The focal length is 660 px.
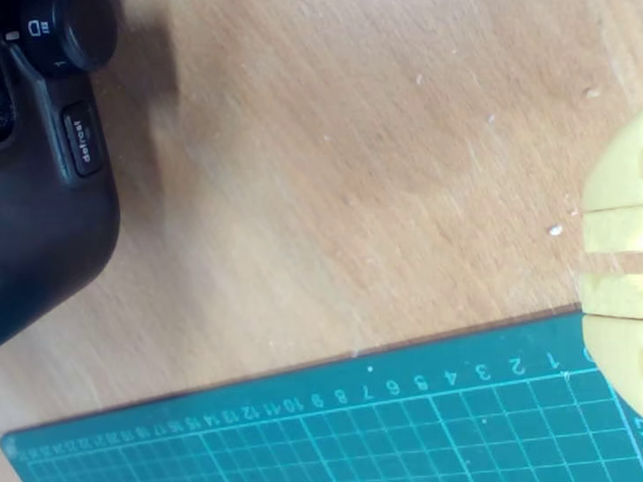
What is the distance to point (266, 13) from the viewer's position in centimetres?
28.0

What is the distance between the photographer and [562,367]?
290mm

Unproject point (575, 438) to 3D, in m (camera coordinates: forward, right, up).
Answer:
(0.300, 0.106, -0.084)

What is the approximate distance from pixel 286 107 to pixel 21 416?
0.324 meters

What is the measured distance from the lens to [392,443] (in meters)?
0.339

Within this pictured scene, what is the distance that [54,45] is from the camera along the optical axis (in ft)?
0.788

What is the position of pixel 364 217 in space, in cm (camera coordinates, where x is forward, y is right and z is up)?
(29.8, 1.9, 1.0)

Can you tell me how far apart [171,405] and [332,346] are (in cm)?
12.2

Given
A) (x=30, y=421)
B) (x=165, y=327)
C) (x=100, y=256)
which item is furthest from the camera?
(x=30, y=421)

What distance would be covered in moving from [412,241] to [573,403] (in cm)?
9.3

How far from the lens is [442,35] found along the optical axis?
259 millimetres

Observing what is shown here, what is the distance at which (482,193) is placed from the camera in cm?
27.6

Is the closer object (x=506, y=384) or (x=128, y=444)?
(x=506, y=384)

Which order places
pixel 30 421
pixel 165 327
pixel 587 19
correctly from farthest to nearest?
pixel 30 421 → pixel 165 327 → pixel 587 19

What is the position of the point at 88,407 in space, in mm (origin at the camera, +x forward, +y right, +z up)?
(428, -155, -112)

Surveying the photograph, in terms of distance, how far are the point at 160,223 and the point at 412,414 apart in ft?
0.518

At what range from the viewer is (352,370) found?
1.086 feet

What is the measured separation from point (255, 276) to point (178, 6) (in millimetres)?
130

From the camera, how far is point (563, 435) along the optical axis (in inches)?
11.88

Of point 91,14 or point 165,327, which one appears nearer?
point 91,14

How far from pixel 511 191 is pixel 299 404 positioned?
15.6 cm

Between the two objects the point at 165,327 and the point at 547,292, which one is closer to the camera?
the point at 547,292

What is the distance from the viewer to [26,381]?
0.443m
